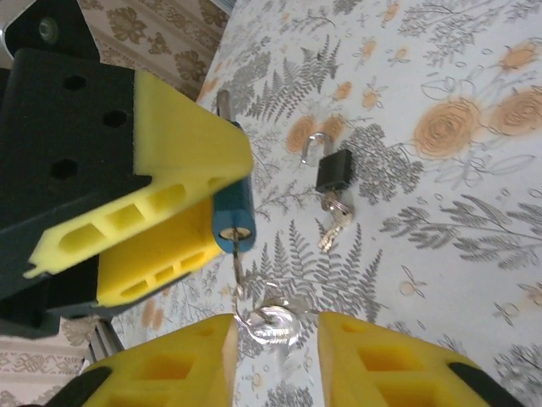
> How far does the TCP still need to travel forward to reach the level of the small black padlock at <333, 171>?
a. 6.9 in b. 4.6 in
a
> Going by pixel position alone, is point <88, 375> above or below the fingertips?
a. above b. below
b
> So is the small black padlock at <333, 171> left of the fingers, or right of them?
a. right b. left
a
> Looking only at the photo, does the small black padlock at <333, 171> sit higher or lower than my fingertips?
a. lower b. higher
b
